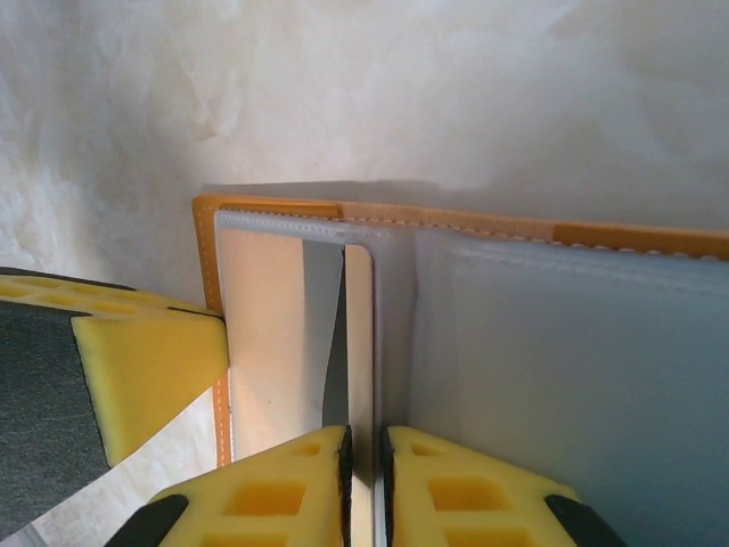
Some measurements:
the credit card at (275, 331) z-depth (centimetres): 11.0
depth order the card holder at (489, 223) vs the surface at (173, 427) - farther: surface at (173, 427)
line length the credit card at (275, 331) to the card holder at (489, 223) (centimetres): 5.9
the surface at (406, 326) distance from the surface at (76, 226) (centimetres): 17.7
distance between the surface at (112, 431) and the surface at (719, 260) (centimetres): 11.4
